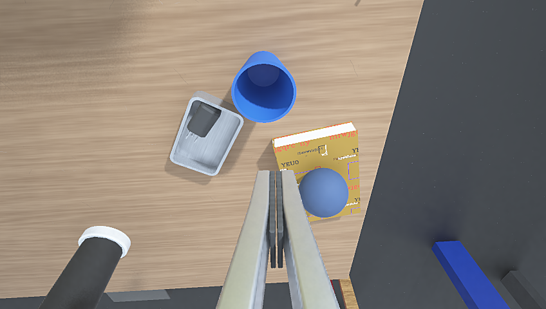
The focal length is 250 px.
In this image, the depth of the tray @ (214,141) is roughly 15 in.
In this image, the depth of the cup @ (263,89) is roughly 13 in.
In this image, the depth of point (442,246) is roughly 79 in.
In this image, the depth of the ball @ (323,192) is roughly 13 in.
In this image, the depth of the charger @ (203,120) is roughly 13 in.
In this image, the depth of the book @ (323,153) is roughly 15 in.
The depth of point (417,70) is 47 in.
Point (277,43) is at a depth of 12 in.
